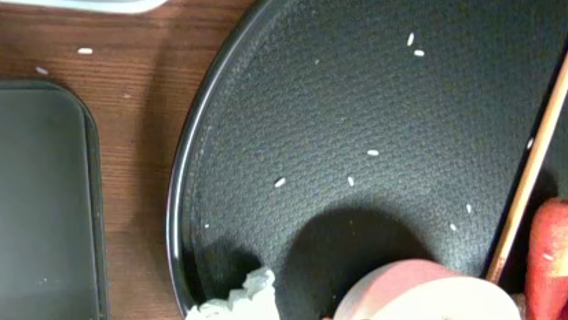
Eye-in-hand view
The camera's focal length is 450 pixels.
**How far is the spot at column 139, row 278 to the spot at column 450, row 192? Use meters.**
0.204

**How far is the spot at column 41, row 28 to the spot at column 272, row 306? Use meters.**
0.195

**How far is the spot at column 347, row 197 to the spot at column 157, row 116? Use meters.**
0.124

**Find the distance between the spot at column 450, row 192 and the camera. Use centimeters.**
30.2

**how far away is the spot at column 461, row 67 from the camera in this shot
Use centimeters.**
27.8

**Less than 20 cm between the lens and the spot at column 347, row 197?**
Nope.

